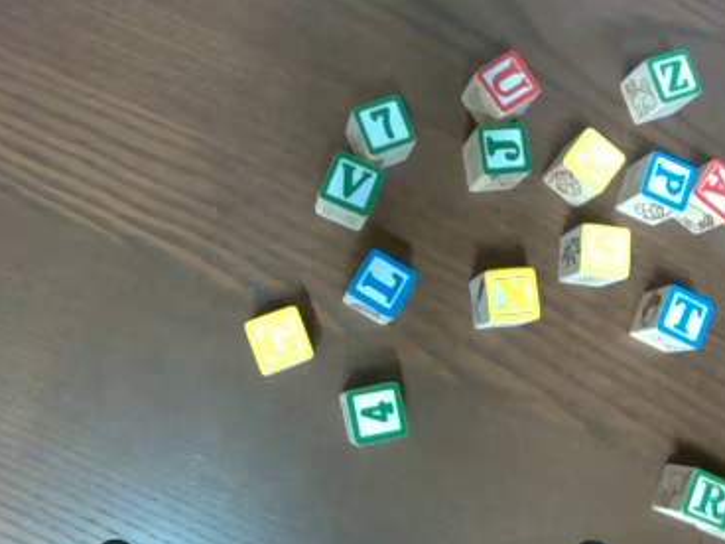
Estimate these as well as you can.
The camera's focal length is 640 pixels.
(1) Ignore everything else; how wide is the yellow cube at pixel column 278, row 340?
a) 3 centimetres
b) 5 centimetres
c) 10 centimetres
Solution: a
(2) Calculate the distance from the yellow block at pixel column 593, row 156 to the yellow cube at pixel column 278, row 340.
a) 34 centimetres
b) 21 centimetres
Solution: b
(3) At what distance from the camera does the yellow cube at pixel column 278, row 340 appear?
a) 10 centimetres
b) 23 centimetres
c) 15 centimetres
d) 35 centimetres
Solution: d
